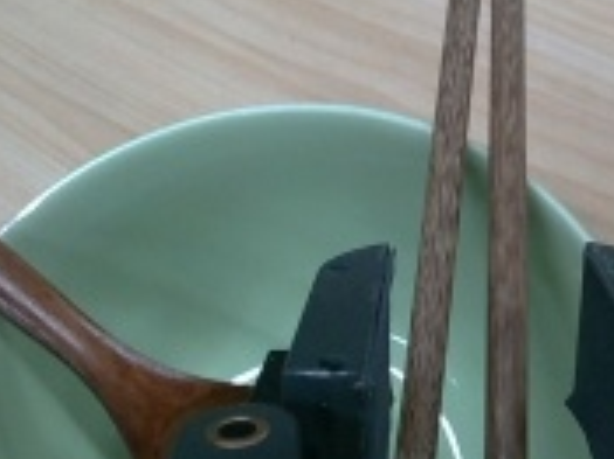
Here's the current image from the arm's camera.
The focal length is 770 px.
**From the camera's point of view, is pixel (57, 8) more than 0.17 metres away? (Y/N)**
Y.

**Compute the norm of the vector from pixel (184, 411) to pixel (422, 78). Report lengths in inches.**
Looks like 5.9 inches.

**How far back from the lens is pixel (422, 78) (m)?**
It's about 0.251 metres away.

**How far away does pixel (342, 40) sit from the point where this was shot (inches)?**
Pixel (342, 40) sits about 10.5 inches away.

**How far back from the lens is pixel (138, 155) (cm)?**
15.6 centimetres or so.

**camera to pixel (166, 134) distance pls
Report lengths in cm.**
Roughly 15.6 centimetres.

